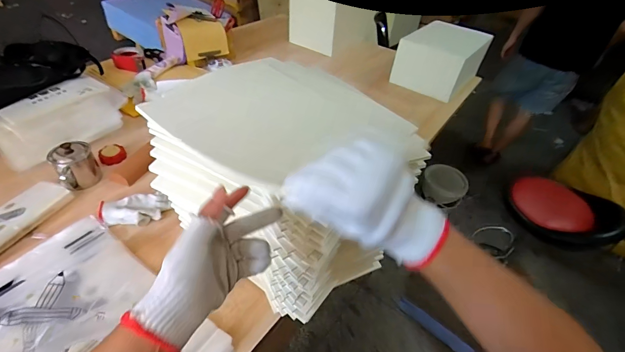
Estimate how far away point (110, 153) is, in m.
0.889
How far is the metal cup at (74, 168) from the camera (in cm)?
80.0
